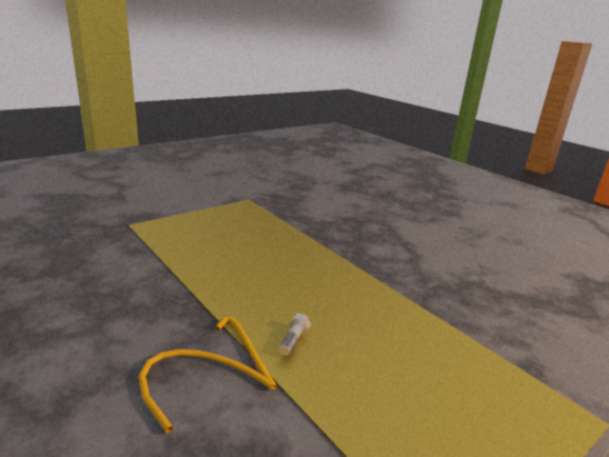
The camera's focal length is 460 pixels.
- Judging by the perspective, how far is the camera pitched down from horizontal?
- around 26°
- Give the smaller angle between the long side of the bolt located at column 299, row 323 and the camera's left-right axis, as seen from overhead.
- around 70°
